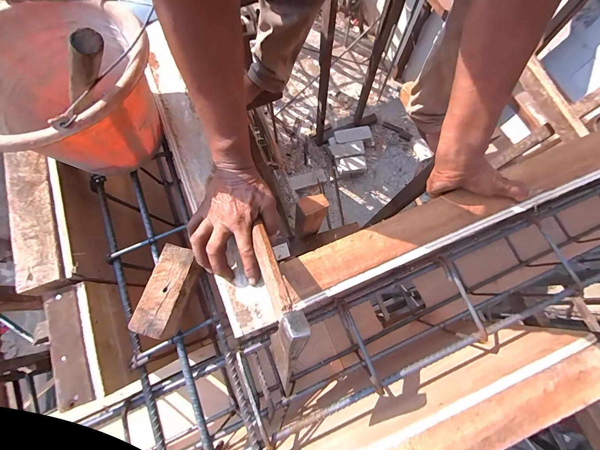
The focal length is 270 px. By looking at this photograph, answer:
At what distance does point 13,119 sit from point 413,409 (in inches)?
27.56

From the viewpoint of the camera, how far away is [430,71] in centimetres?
68.2

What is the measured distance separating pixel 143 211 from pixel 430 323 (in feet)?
2.361

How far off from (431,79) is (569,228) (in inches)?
26.01

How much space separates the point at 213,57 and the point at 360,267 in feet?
1.042

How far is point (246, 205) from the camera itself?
1.210 feet

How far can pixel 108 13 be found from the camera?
371 mm

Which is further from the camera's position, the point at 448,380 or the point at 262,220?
the point at 448,380

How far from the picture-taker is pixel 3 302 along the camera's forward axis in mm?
523

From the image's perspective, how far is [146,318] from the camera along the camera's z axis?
360mm

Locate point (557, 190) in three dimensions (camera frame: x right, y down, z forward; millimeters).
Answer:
(399, -54, 422)

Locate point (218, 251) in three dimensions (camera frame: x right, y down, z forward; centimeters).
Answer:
(-10.7, 3.5, 35.4)

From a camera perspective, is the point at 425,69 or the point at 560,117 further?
the point at 560,117

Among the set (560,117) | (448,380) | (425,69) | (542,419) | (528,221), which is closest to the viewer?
(542,419)

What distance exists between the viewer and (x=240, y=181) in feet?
1.215

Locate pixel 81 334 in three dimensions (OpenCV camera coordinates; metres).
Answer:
(-0.299, 0.150, 0.370)

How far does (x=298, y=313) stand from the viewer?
27.7 cm

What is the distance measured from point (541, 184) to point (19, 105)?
793 millimetres

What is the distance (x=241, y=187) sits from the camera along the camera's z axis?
1.211 ft

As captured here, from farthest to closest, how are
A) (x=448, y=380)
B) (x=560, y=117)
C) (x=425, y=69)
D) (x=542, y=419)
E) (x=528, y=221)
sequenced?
(x=560, y=117) → (x=425, y=69) → (x=528, y=221) → (x=448, y=380) → (x=542, y=419)

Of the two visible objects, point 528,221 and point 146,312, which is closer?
point 146,312

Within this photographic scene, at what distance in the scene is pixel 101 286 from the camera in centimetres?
42.8

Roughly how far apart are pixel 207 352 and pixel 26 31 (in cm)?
71.0
